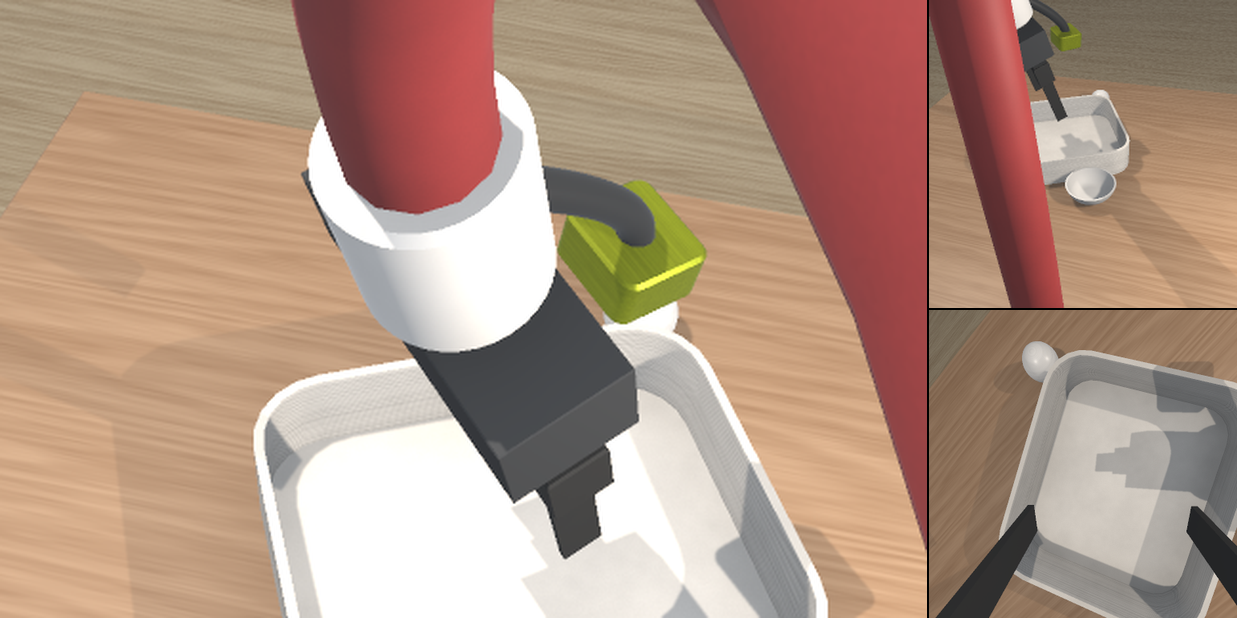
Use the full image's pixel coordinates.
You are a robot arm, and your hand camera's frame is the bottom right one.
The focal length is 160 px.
From where this photo was taken, how far away is the tray near [1133, 482]? -> The camera is 181 mm from the tray near [1133, 482].
Report the depth value at the ball near [1038, 360]. -> Maybe 175 mm.
Find the distance between the surface at [1078, 537] and the tray near [1133, 482]. -> About 93 mm apart.
Is the surface at [1019, 492] nearer to the camera than the surface at [1004, 604], or the other way round? -> Looks like the surface at [1019, 492].
Depth to the surface at [1130, 615], please. -> The depth is 145 mm.
What's the camera depth reading for the surface at [1011, 603]? -> It's about 225 mm away.
Has the surface at [1154, 346] got more than 100 mm of space between it and the camera? Return a boolean. -> True
